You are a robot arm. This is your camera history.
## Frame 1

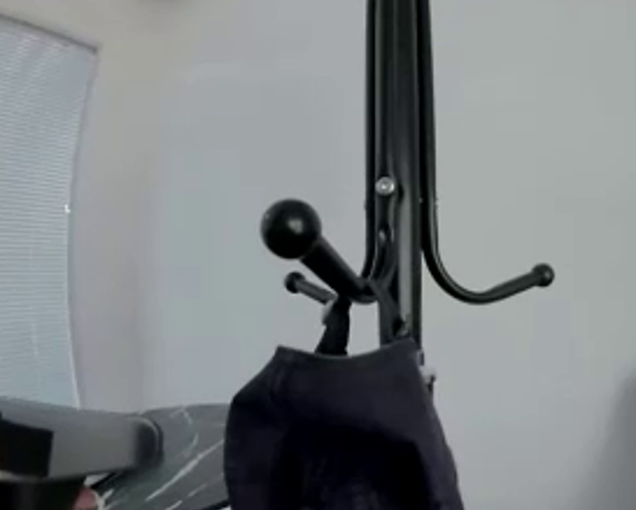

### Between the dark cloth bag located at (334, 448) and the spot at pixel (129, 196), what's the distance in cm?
181.8 cm

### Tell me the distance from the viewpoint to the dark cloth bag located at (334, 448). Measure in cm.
13.3 cm

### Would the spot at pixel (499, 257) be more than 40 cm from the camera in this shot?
yes

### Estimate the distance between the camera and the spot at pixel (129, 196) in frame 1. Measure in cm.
167.7 cm

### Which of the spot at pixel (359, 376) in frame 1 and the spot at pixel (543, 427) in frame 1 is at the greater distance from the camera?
the spot at pixel (543, 427) in frame 1

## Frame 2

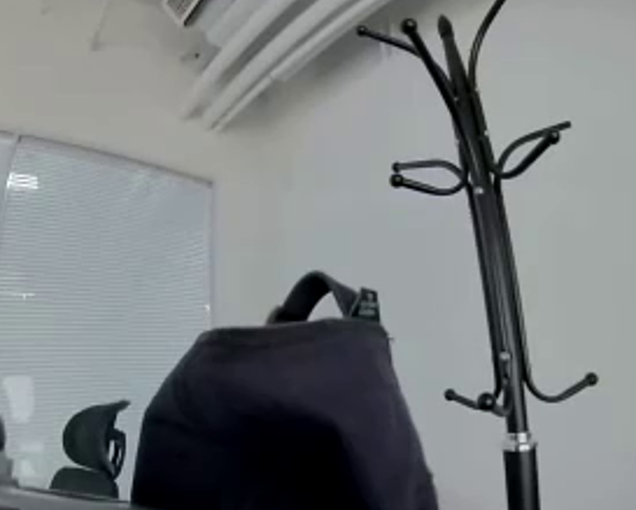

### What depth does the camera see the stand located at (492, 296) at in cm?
44.5 cm

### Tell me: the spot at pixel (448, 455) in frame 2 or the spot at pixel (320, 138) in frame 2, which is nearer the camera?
the spot at pixel (448, 455) in frame 2

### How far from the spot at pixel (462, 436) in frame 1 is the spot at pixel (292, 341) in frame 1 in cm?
58.0 cm

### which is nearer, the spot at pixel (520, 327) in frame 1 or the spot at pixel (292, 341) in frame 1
the spot at pixel (520, 327) in frame 1

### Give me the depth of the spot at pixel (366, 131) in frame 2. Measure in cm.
171.9 cm

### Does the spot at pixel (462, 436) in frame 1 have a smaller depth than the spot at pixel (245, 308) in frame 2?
yes

